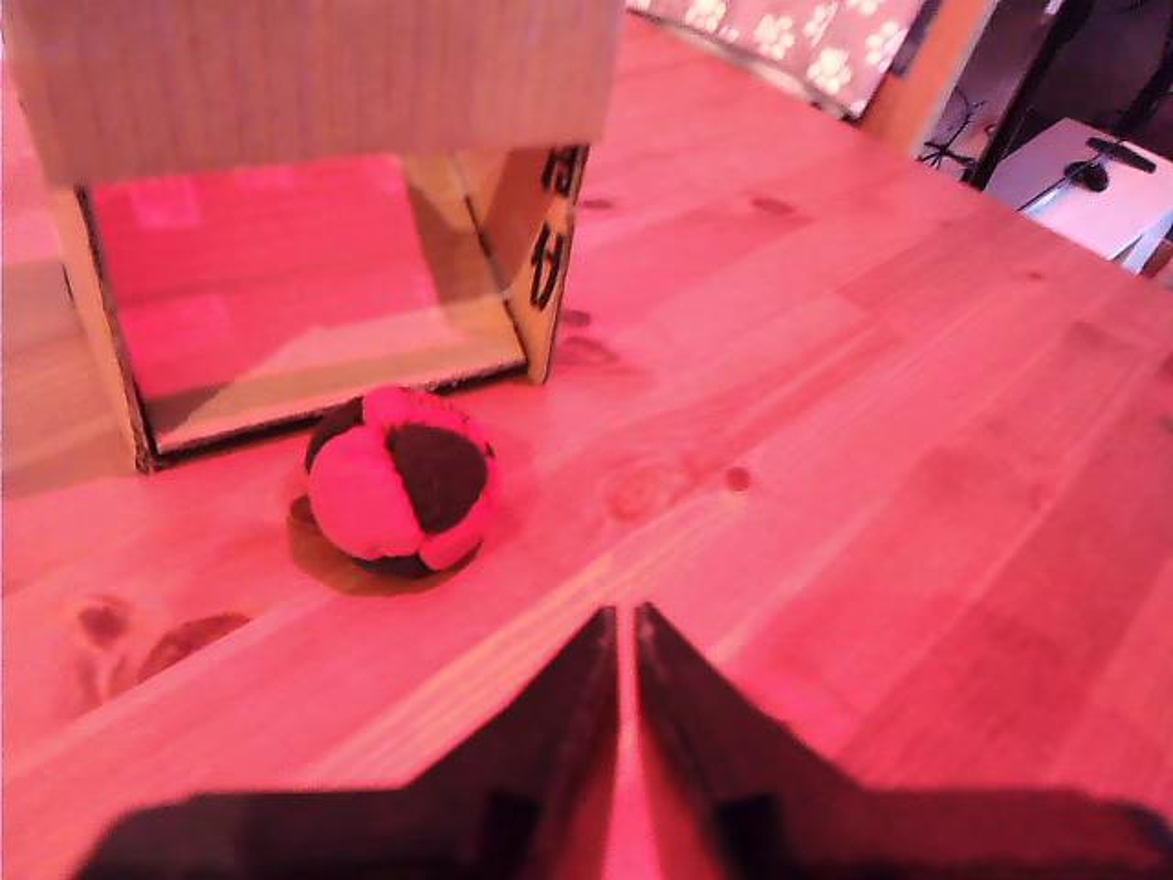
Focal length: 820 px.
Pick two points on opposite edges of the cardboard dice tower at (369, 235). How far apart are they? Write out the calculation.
Actual size ≈ 15.3 cm
Endpoints: (59, 235), (570, 235)
Size in pixels = 570 − 59 = 511 px
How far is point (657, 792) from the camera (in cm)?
10.2
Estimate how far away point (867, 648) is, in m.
0.272
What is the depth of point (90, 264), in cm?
22.1
